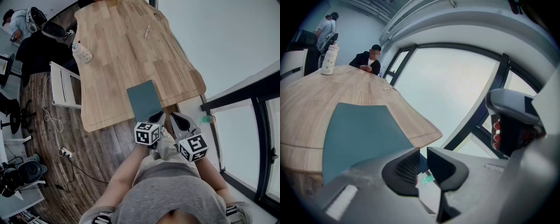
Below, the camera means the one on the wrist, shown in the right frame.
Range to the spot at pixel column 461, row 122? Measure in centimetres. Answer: 54.8 centimetres
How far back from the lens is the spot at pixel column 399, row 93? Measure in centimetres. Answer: 67.0 centimetres
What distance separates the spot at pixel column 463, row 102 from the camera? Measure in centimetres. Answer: 59.1 centimetres
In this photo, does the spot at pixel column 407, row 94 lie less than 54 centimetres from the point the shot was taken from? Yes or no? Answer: no
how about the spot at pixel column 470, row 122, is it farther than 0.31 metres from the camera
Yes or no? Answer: yes
